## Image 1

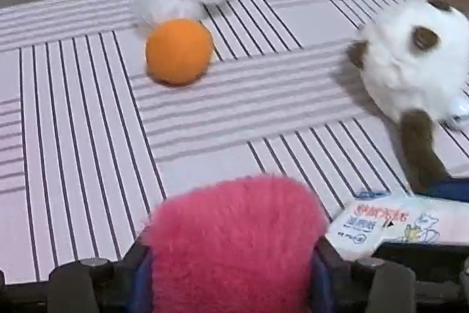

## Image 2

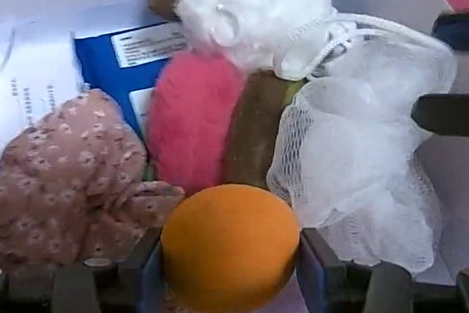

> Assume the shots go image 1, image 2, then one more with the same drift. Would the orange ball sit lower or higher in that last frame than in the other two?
lower
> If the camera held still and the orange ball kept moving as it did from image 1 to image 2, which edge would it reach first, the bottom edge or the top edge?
the bottom edge
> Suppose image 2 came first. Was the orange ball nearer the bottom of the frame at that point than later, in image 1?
yes
